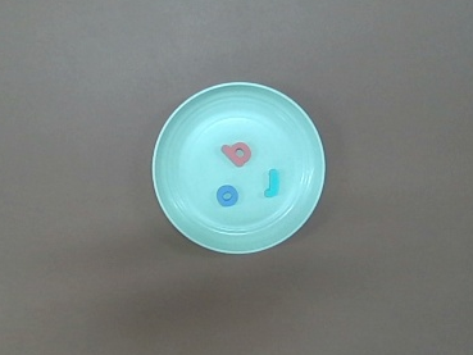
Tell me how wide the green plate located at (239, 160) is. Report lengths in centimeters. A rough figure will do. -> 20 cm
